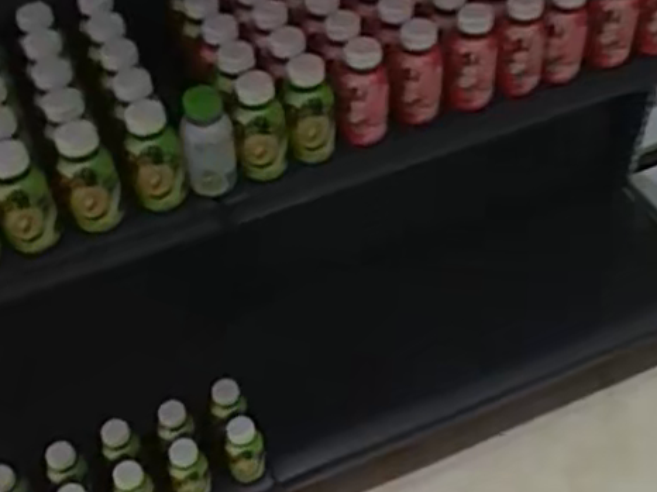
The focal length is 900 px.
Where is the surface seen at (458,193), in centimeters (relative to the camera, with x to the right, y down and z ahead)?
(17.3, -6.9, 119.7)

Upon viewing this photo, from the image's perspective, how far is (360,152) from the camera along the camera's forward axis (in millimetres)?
1076

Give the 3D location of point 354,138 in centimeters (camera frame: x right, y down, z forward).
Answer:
(3.1, -12.6, 106.3)

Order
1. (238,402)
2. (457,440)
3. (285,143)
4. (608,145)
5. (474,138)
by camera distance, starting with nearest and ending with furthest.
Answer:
1. (285,143)
2. (474,138)
3. (608,145)
4. (238,402)
5. (457,440)

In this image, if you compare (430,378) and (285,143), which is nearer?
(285,143)

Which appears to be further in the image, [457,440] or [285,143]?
[457,440]

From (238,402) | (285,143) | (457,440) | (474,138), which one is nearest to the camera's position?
(285,143)

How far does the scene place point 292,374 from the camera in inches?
54.39

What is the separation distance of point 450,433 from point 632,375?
397 millimetres

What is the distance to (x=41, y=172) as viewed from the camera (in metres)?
0.960

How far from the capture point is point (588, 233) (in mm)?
1384

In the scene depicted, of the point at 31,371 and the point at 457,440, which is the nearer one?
the point at 31,371

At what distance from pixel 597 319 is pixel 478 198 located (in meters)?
0.428

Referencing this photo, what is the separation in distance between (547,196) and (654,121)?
66.4 cm

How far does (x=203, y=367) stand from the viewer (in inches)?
53.84

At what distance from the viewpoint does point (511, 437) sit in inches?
63.66

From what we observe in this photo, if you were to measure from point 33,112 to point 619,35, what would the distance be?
72.1 cm

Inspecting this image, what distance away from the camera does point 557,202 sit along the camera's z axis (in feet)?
4.322

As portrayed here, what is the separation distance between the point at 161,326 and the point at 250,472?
0.274 meters

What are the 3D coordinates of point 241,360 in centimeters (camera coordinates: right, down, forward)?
(-13.2, 17.4, 137.1)

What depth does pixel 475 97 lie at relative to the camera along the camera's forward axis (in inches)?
44.91

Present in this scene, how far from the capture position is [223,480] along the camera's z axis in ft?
4.625

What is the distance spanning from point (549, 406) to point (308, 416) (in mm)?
481
